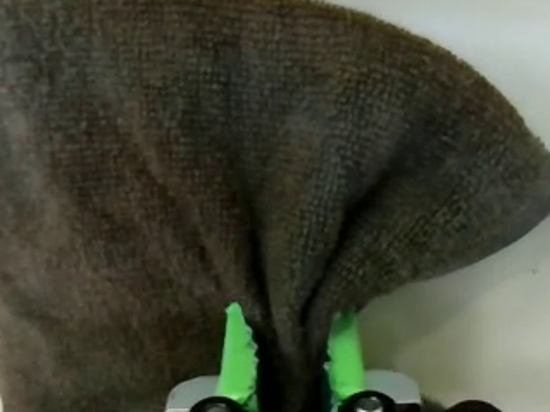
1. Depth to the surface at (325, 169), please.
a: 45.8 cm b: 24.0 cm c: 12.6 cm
c
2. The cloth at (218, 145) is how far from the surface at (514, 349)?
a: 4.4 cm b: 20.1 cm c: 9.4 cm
c
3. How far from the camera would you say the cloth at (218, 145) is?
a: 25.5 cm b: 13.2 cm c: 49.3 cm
b
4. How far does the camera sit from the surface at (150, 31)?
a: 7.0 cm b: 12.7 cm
b
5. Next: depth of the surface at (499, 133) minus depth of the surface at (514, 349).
-3.2 cm
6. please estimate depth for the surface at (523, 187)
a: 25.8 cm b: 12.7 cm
b
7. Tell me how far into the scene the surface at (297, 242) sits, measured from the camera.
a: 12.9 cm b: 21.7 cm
a
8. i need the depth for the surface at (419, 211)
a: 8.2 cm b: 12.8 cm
b
